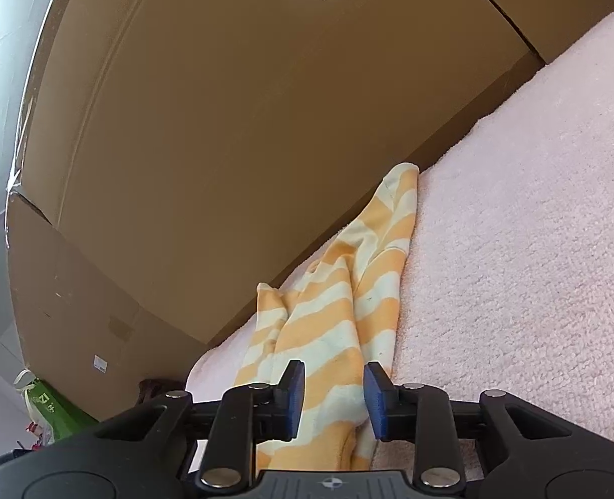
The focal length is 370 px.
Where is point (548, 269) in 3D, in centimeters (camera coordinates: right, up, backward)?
(9.7, -0.7, -12.8)

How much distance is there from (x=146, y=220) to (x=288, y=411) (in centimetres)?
45.2

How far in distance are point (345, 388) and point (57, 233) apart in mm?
626

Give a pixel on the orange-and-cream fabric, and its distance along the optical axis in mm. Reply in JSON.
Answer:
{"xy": [330, 333], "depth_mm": 219}

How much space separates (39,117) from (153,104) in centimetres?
23.1

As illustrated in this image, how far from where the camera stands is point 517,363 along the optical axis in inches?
4.39

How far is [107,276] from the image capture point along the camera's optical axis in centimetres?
57.0

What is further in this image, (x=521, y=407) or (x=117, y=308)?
(x=117, y=308)

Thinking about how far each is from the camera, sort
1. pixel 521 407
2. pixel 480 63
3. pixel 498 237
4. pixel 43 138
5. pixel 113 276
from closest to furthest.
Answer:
1. pixel 521 407
2. pixel 498 237
3. pixel 480 63
4. pixel 43 138
5. pixel 113 276

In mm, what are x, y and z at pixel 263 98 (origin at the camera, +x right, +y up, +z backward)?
(-46, 153, -356)

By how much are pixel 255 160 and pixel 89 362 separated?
76.6 cm

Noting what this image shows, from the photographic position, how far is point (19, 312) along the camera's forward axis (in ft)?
2.598

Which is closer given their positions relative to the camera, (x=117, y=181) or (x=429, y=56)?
(x=429, y=56)

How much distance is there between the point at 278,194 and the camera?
0.421m

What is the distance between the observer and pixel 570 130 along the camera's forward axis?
170 mm

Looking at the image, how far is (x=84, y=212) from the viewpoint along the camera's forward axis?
501 mm

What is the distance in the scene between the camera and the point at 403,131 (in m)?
0.352

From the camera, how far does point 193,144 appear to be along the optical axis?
40.2cm
